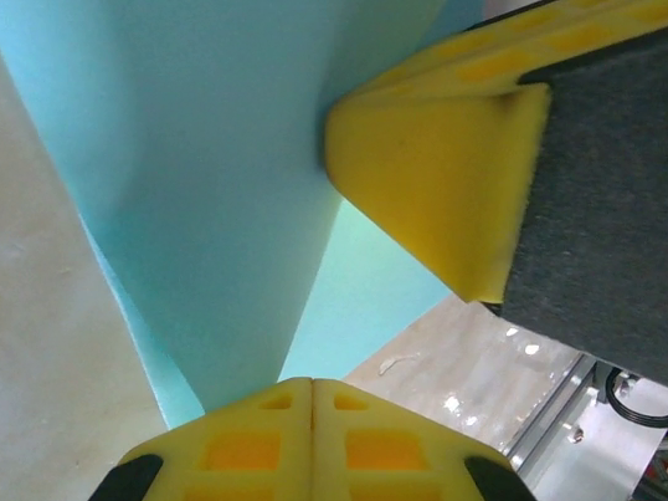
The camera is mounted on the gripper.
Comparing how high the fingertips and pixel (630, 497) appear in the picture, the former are higher.
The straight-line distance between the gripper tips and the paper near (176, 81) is 63 mm.
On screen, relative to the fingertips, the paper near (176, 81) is higher.
